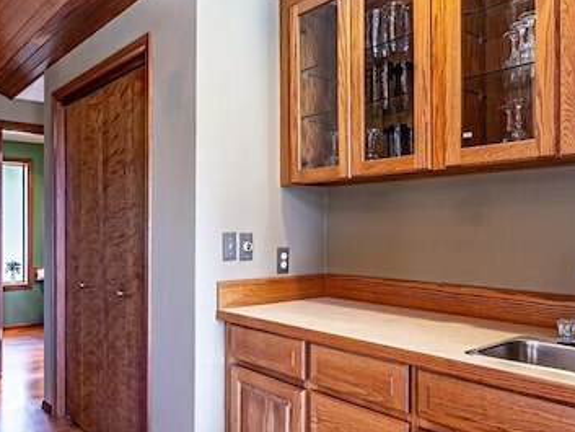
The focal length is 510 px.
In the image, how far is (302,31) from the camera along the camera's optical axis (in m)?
2.29

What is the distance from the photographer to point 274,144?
7.74 feet

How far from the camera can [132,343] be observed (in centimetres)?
248

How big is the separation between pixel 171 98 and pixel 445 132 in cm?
112

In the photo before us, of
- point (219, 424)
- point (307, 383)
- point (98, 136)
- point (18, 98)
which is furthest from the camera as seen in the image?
point (18, 98)

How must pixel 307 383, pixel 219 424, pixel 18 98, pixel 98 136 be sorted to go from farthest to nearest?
1. pixel 18 98
2. pixel 98 136
3. pixel 219 424
4. pixel 307 383

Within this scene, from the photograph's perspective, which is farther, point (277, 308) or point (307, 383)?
point (277, 308)

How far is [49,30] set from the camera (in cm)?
275

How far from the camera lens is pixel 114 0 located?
95.7 inches

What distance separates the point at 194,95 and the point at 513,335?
1.45 m

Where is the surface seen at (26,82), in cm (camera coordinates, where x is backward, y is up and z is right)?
(-365, 100, -195)

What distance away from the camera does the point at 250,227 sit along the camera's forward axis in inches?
88.7

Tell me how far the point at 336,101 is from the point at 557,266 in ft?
3.32

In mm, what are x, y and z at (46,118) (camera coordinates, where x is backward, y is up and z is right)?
(-3353, 670, -1655)

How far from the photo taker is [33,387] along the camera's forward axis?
3794 mm

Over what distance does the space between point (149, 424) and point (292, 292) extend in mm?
910

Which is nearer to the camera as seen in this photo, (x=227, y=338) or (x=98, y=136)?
(x=227, y=338)

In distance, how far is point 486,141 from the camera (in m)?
1.76

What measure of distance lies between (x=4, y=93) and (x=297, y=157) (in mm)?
3002

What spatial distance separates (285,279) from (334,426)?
0.82 metres

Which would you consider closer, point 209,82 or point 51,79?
point 209,82

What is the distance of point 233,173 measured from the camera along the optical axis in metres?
2.19

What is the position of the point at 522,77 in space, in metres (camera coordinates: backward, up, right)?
(-1.72, 0.43, 0.72)
